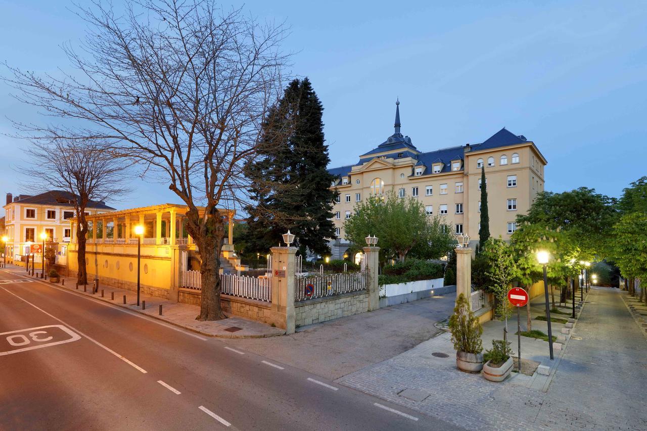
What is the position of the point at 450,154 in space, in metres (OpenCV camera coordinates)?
(20.54, -9.84, 53.59)

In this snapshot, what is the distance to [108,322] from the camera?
14.1 metres

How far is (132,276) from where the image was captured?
2373 centimetres

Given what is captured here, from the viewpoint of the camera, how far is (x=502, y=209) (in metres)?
44.3

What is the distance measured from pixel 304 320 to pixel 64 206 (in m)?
58.9

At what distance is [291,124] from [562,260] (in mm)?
14227

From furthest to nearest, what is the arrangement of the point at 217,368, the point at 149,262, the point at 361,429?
the point at 149,262
the point at 217,368
the point at 361,429

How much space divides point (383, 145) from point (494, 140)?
63.9 feet

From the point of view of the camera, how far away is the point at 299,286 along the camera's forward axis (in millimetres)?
13734

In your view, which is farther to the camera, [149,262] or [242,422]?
[149,262]

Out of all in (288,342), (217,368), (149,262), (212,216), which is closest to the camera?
(217,368)

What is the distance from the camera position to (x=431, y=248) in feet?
108

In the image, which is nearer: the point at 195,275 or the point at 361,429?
the point at 361,429

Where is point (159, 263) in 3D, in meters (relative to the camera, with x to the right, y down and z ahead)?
(-10.27, 3.02, 20.75)

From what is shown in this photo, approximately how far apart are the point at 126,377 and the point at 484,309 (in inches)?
576

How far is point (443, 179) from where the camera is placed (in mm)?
50906

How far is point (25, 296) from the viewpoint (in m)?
20.6

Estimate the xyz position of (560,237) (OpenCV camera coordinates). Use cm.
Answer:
(1018, 93, 1420)

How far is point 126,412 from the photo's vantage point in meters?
6.50

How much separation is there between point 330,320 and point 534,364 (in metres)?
7.86

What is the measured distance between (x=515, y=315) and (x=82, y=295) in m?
26.6

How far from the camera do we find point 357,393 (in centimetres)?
764

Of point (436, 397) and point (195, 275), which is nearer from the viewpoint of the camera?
point (436, 397)
